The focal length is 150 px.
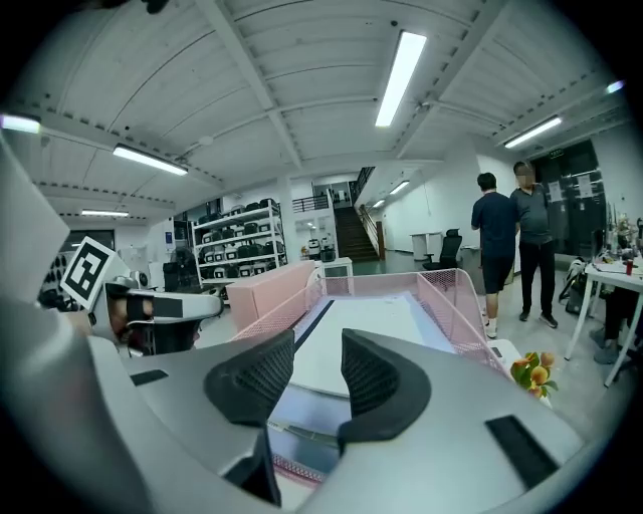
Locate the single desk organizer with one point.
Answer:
[451, 300]

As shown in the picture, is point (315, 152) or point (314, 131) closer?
point (314, 131)

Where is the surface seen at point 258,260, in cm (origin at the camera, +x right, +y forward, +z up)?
(-126.7, 307.0, -13.1)

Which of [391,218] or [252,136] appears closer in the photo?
[252,136]

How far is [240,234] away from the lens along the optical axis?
2970mm

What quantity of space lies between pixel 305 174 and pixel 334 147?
2.627 ft

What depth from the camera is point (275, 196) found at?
5.637 metres

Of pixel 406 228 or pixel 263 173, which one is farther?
pixel 406 228

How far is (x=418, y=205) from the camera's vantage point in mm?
3847

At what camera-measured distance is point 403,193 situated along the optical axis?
4.517 metres

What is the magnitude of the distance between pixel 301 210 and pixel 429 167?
4927 mm

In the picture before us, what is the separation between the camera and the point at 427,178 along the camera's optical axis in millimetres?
3220

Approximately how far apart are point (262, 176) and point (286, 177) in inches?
22.31

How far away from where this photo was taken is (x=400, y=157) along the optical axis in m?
2.651

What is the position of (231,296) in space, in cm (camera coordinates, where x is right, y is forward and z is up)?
(-13.6, 21.4, -6.6)

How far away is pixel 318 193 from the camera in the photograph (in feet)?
20.069

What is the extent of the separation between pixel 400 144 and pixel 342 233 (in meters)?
3.409

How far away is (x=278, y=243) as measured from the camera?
2.868 meters
